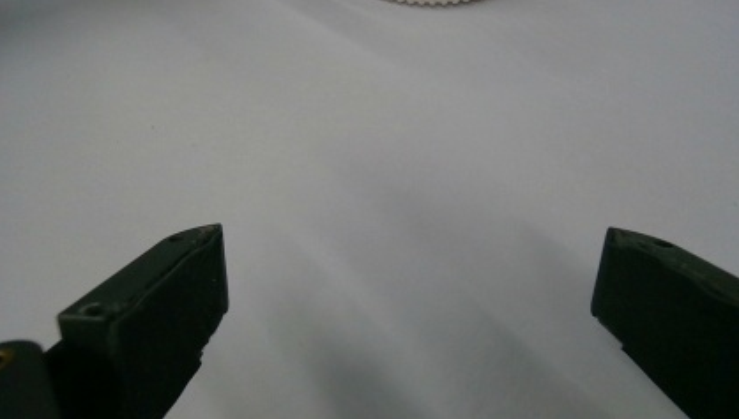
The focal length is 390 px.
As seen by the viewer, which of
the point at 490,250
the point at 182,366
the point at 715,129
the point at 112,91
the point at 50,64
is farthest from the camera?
the point at 50,64

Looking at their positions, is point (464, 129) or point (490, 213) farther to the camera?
point (464, 129)

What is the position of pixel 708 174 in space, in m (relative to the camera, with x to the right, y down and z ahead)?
(0.130, -0.014, 0.146)

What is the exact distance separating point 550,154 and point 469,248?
0.06 meters

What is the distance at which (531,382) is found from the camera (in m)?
0.11

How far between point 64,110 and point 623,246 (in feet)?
0.88

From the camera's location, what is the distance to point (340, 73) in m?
0.21

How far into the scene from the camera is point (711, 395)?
0.06m

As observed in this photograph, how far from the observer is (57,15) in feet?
0.94

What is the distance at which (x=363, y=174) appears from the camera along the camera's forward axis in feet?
0.54

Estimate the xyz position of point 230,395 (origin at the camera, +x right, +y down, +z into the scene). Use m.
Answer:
(-0.042, 0.056, 0.116)

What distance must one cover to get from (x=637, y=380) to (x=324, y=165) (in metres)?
0.13

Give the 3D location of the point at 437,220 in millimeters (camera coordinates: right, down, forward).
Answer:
(26, 4, 146)

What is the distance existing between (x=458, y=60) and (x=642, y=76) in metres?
0.09

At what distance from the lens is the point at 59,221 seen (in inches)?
6.46

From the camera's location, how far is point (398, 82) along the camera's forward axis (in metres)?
0.20

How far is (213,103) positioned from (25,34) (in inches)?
7.41

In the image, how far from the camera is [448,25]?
0.744ft

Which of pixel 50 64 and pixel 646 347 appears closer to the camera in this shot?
pixel 646 347

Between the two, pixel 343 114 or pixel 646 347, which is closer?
pixel 646 347

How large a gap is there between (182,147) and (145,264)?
0.13 metres

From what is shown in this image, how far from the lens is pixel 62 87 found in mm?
227

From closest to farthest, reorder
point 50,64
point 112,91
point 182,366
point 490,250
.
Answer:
point 182,366
point 490,250
point 112,91
point 50,64
